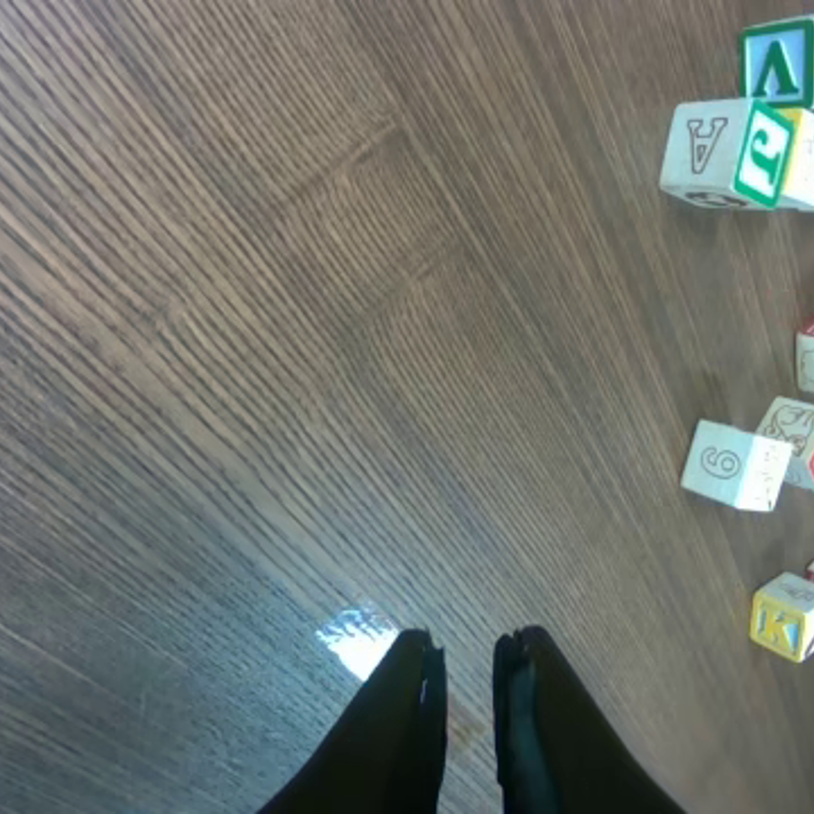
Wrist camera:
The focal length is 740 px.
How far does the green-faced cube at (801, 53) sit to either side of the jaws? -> 0.11 m to the right
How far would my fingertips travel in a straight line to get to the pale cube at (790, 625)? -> around 0.33 m
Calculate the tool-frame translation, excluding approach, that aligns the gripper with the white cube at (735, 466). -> 0.10 m to the right and 0.08 m down
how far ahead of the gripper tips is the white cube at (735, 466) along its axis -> around 0.18 m
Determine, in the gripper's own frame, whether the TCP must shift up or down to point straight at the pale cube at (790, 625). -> down
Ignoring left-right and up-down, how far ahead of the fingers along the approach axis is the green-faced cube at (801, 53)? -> around 0.21 m
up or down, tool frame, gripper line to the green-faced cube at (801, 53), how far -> 0.07 m up
